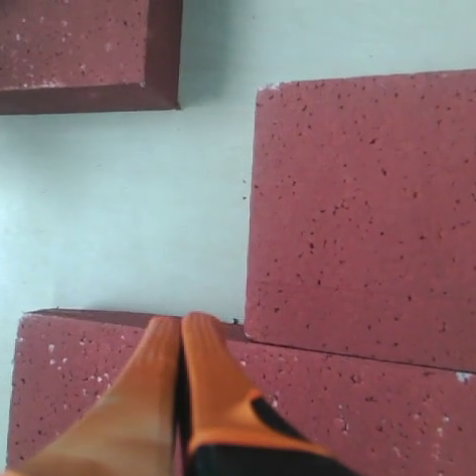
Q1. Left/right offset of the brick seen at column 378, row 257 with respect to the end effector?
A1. Should be 8.1cm right.

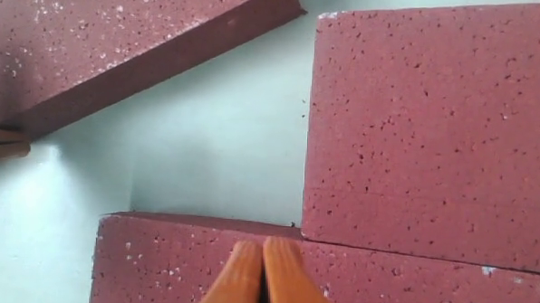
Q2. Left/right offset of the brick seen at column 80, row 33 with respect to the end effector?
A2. Should be 11.5cm left.

